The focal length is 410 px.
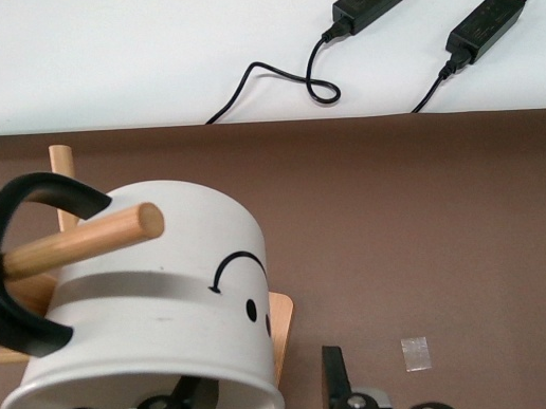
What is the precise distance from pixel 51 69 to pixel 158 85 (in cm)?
17.5

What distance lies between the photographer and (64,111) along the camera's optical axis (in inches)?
23.09

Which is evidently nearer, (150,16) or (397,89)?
(397,89)

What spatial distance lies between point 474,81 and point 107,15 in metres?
0.558

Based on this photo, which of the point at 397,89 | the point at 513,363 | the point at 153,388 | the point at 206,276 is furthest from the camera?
the point at 397,89

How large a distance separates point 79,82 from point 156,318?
22.55 inches

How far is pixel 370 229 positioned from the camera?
444mm

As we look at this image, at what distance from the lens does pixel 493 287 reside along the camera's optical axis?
40.0cm

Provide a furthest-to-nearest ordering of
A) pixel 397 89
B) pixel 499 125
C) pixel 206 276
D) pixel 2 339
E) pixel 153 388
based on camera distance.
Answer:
pixel 397 89
pixel 499 125
pixel 153 388
pixel 206 276
pixel 2 339

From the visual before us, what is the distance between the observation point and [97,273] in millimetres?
145

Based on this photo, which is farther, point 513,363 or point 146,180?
point 146,180

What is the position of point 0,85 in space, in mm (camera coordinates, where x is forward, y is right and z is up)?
(624, -400, 176)

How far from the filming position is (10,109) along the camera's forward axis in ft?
1.973

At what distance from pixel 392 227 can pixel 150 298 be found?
35.1 cm

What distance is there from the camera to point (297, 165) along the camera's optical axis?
1.617 feet

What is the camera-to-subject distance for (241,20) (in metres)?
0.619

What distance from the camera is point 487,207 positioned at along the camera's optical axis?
437 mm

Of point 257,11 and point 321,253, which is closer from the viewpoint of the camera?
point 321,253

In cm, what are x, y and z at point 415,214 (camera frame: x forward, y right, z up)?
(44.5, 15.8, -1.1)

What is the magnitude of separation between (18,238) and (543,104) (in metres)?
0.664

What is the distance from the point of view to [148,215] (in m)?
0.103

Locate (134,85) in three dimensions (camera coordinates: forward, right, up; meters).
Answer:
(0.590, -0.194, 0.168)

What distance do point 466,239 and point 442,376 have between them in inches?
5.66
